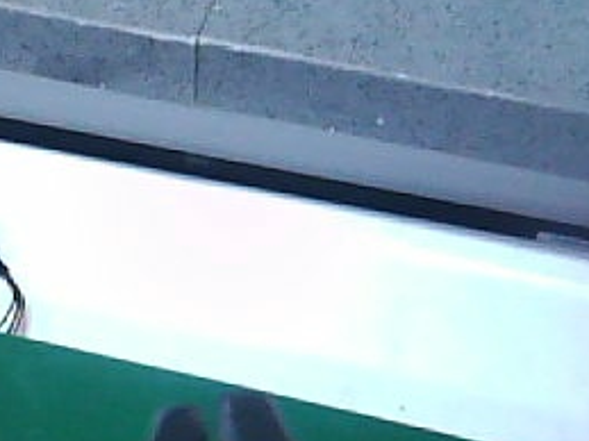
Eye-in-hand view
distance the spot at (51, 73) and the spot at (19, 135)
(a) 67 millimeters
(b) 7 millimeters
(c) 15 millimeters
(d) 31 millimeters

a

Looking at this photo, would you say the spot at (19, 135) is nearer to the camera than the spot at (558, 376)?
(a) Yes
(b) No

b

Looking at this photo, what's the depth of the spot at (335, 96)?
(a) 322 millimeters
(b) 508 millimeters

b

